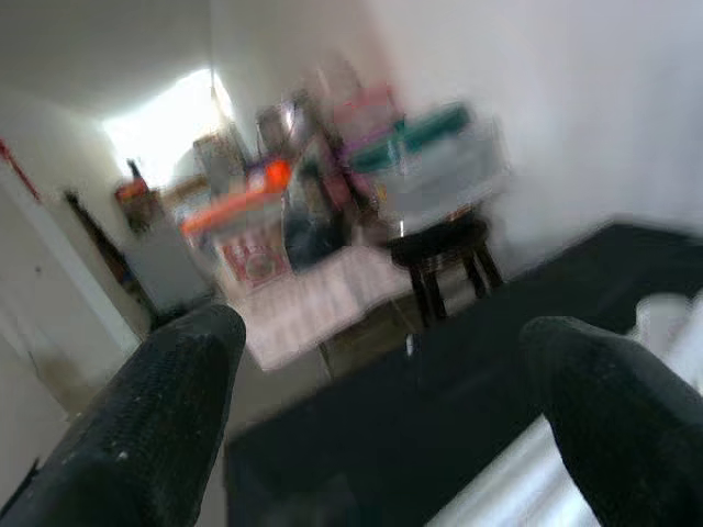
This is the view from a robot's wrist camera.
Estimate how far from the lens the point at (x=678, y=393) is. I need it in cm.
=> 6.8 cm.
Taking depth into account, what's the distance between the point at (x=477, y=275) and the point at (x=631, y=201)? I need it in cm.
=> 39.2 cm.
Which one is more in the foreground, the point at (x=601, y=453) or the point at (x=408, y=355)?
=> The point at (x=601, y=453).
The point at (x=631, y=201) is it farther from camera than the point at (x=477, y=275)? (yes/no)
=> No.
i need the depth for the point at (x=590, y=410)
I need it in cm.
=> 7.8 cm.
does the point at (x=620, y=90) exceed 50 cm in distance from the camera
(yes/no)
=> Yes.
